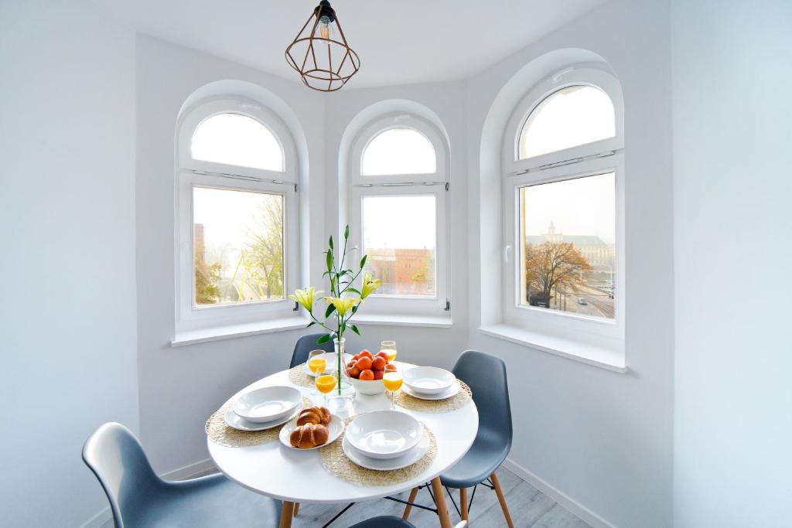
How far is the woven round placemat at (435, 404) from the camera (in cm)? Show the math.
Edge pixels: (395, 405), (471, 393)
True span ≈ 32.6 cm
Apparent span = √((471 − 395)² + (405 − 393)²) = 77 px
Focal length ≈ 330 px
Depth = focal length × true span ÷ apparent span = 330 × 32.6 ÷ 77 = 139.7 cm
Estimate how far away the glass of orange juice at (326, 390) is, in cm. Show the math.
Edge pixels: (326, 373), (326, 406)
True span ≈ 12.8 cm
Apparent span = 406 − 373 = 33 px
Depth = focal length × true span ÷ apparent span = 330 × 12.8 ÷ 33 = 128.0 cm
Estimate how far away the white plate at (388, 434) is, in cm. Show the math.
Edge pixels: (344, 434), (423, 434)
True span ≈ 27.1 cm
Apparent span = 423 − 344 = 79 px
Depth = focal length × true span ÷ apparent span = 330 × 27.1 ÷ 79 = 113.2 cm
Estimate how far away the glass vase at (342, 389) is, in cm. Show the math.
Edge pixels: (343, 338), (338, 415)
True span ≈ 32.4 cm
Apparent span = √((343 − 338)² + (415 − 338)²) = 77 px
Depth = focal length × true span ÷ apparent span = 330 × 32.4 ÷ 77 = 138.9 cm
